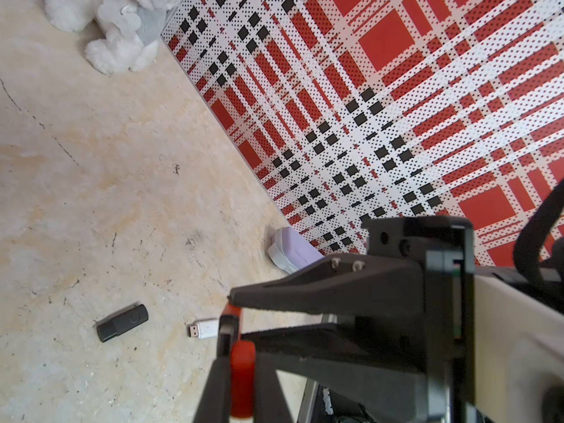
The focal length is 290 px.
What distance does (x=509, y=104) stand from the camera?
0.555 metres

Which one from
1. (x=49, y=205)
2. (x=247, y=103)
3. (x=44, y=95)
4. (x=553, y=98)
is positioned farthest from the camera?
(x=247, y=103)

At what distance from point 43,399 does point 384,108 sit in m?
0.655

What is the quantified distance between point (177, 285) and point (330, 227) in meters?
0.459

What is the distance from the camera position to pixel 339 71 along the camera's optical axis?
1.970ft

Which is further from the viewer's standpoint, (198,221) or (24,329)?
(198,221)

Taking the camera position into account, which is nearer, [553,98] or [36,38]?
[36,38]

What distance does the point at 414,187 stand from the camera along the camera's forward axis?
65.1 centimetres

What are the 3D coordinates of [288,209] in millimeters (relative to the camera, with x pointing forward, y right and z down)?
(758, 12, -6)

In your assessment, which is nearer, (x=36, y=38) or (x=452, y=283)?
(x=452, y=283)

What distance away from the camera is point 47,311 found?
0.241 meters

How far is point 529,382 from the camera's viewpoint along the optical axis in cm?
8.5

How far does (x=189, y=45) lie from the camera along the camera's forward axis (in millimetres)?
656

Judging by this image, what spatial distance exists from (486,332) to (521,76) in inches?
22.35

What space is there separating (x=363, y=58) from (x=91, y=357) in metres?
0.623

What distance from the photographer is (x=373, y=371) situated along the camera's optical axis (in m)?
0.125

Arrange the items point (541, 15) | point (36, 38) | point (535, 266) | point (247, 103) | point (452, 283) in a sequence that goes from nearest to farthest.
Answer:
point (452, 283) → point (535, 266) → point (36, 38) → point (541, 15) → point (247, 103)

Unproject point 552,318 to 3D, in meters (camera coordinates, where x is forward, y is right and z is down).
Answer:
(0.099, 0.079, 0.030)

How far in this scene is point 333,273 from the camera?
16.8 centimetres

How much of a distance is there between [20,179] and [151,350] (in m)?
0.224

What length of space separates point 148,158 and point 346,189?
17.60 inches

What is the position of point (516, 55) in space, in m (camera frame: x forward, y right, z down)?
(0.527, 0.373, -0.237)

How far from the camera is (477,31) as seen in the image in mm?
525
